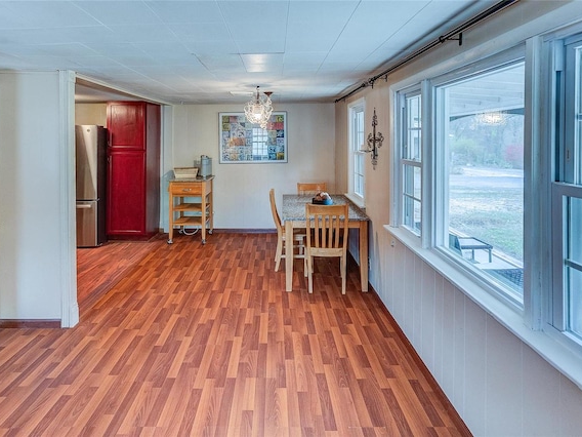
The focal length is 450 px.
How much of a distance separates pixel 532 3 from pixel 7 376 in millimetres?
3422

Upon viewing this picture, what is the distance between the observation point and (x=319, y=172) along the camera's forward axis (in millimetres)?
7657

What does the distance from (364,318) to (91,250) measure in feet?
14.0

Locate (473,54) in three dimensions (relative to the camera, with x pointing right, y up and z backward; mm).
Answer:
(887, 793, -2212)

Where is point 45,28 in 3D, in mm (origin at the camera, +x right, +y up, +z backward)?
(-1287, 996, -2353)

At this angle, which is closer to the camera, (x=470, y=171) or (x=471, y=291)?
(x=471, y=291)

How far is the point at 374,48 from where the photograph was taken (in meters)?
3.03

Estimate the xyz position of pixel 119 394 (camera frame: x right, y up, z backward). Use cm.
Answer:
(-100, -103, -263)

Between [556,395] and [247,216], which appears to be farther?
[247,216]

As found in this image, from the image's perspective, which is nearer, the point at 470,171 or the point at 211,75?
the point at 470,171

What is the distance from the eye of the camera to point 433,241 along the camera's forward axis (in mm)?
3018

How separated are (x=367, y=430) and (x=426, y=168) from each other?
1675mm

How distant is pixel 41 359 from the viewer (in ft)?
10.1

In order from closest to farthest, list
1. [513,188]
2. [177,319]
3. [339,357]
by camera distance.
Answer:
[513,188] → [339,357] → [177,319]

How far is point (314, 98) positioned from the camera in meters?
6.64

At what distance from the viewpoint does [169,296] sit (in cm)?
445

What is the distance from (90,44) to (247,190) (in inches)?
195

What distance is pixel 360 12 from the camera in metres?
2.20

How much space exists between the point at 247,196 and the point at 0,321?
4497 millimetres

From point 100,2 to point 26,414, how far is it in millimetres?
2125

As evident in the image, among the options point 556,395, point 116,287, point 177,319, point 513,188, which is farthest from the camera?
point 116,287

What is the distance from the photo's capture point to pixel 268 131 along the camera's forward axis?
7.57 meters

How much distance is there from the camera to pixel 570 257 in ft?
5.22
